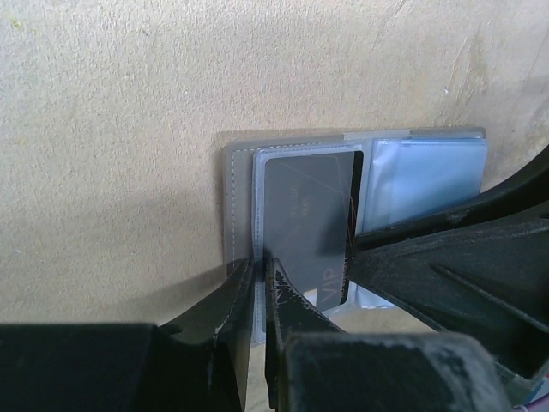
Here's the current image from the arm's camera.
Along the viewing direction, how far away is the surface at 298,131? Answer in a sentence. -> The image puts the surface at 298,131 at a depth of 14.8 centimetres.
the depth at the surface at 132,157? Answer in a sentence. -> Seen from the camera, the surface at 132,157 lies at a depth of 12.0 centimetres.
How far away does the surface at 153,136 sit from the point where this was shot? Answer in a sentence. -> The distance between the lens and the surface at 153,136 is 12.2 centimetres.
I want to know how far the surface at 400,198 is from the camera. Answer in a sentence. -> The range from the camera to the surface at 400,198 is 17.3 centimetres.
